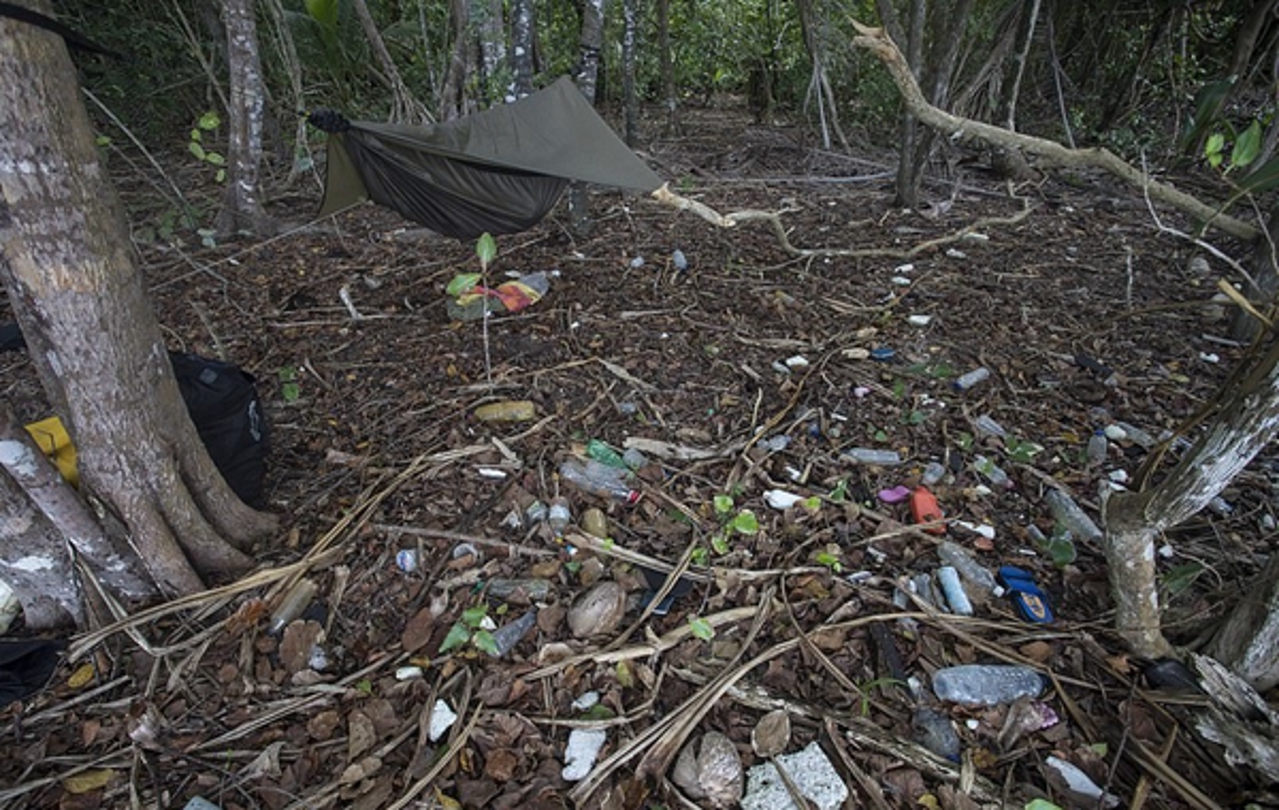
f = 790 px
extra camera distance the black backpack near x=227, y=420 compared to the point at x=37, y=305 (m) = 0.48
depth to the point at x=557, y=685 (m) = 1.64
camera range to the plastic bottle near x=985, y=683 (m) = 1.63
